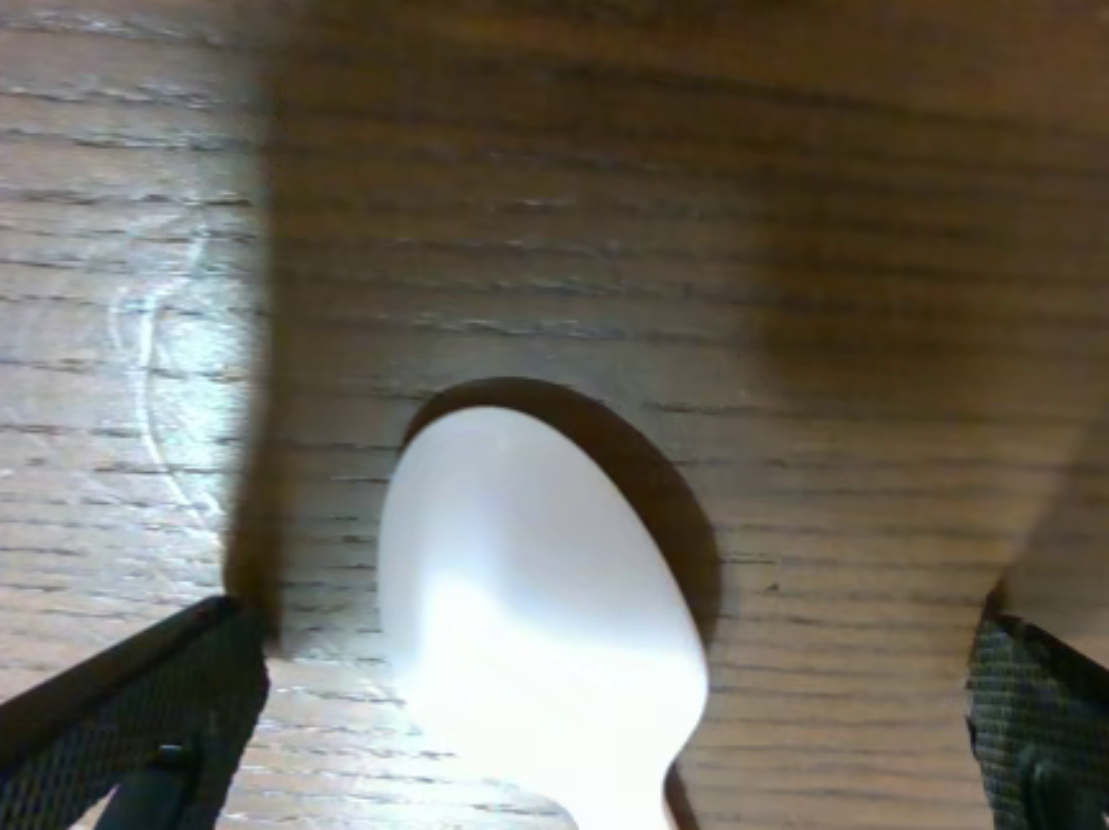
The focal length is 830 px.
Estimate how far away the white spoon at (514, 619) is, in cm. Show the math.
True size: about 3.4 cm
Edges: (382, 619), (690, 619)
Apparent size = 690 - 382 = 308 px
Distance from the camera = focal length * true size / apparent size = 830 * 3.4 / 308 = 9.2 cm
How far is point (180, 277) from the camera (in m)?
0.078
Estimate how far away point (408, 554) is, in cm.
8.7
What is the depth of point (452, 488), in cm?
8.3
